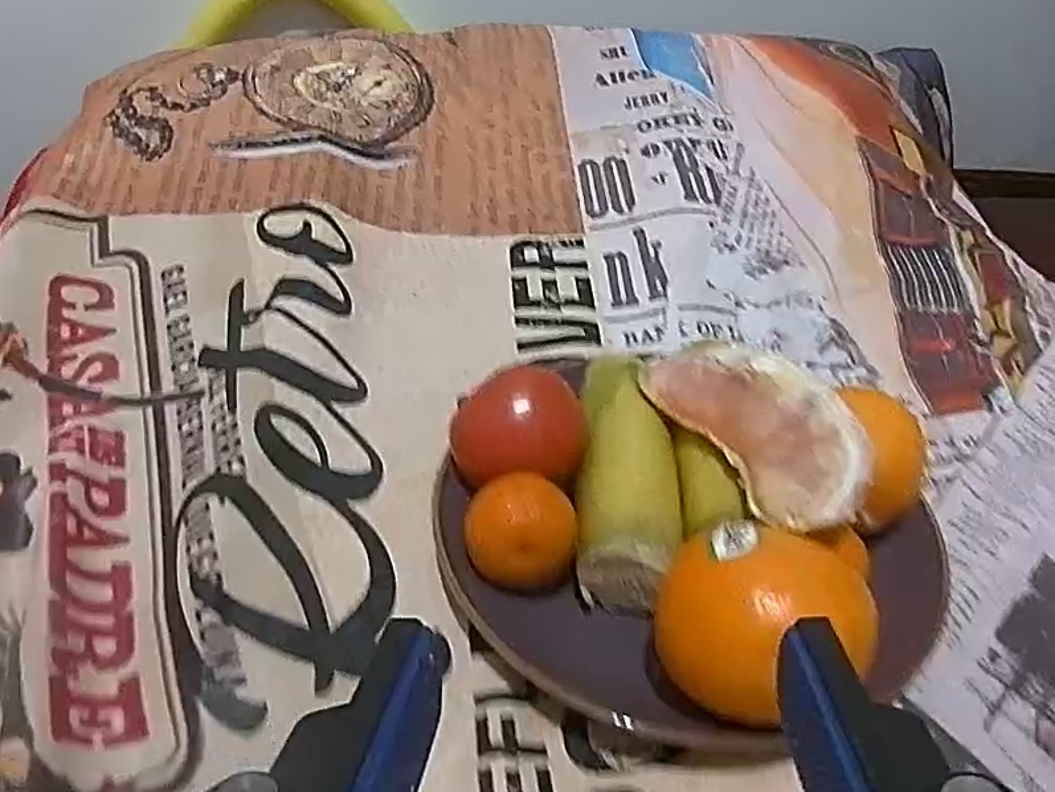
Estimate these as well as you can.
Query: Find the true width of the peeled citrus segment at (784, 428).
(A) 0.042 m
(B) 0.024 m
Result: A
Query: Before I pick it up, is the smaller orange at (519, 517) wider than 0.02 m?
(A) Yes
(B) No
Result: A
Query: If I'm looking through this camera, how far away is the plate at (593, 661)?
(A) 0.449 m
(B) 1.450 m
(C) 0.807 m
(D) 0.249 m
Result: D
Query: Depth of the tomato at (519, 421) from the viewer?
(A) 0.149 m
(B) 0.275 m
Result: B
Query: Compute the norm of the vector from the tomato at (519, 421) to the plate at (593, 661).
(A) 0.084 m
(B) 0.240 m
(C) 0.142 m
Result: A
